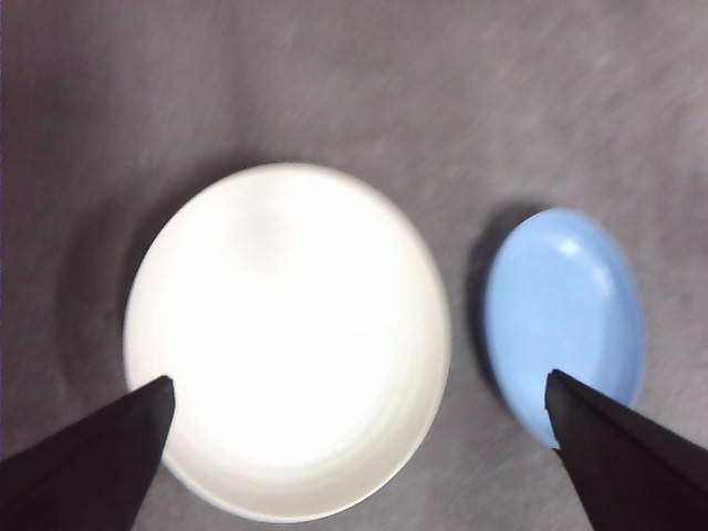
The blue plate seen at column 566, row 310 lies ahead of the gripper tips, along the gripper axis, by 12 in.
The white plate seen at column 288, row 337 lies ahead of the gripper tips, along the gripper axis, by 7 in.
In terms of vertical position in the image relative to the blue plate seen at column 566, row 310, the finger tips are further down.
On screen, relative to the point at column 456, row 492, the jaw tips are higher.
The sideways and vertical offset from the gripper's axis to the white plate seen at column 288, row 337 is 2 in to the left and 3 in down.
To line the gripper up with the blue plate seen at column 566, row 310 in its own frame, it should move 7 in to the right and 5 in down.
